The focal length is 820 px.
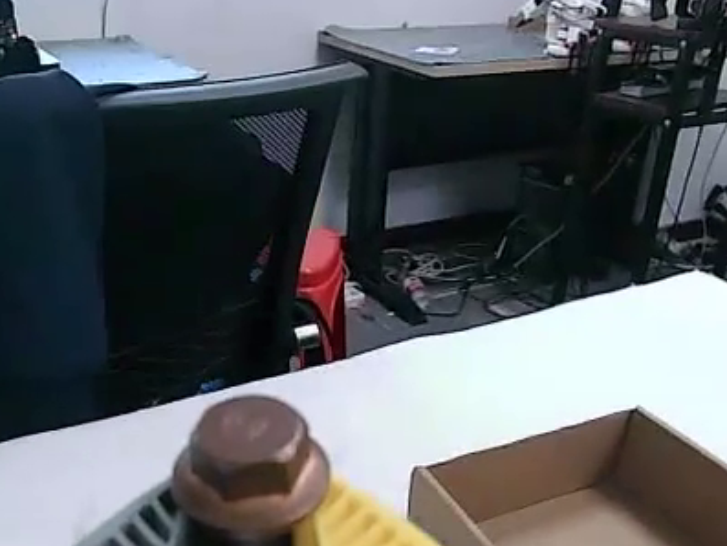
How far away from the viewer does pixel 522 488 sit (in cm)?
52.9

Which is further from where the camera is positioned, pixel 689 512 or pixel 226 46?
pixel 226 46

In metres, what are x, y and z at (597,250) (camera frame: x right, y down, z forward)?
(0.714, -0.067, 2.611)

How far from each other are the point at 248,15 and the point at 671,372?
205.3 cm

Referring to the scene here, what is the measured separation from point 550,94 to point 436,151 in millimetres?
433

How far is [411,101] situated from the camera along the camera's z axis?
8.488ft

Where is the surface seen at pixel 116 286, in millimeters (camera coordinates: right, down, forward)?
(-231, 12, 758)

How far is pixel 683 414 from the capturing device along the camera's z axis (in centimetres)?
67.1

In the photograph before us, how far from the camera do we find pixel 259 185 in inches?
31.77

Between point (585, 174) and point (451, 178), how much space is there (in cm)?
54.1

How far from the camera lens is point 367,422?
62.3 cm

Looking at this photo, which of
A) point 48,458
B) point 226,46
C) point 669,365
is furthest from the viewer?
point 226,46

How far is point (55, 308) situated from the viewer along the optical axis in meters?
0.658

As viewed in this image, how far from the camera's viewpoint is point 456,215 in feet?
9.619

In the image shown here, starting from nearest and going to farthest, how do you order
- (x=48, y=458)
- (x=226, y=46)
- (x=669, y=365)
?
(x=48, y=458)
(x=669, y=365)
(x=226, y=46)

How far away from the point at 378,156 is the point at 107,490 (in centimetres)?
209.9

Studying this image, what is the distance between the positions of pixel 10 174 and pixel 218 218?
0.227 meters

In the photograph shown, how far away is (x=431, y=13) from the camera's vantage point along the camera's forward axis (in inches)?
109.36

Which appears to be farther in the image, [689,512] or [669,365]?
[669,365]

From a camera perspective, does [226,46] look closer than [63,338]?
No

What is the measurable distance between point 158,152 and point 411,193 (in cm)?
214.1

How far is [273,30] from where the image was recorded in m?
2.546

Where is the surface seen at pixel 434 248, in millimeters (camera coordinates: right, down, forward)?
(246, -85, 2905)
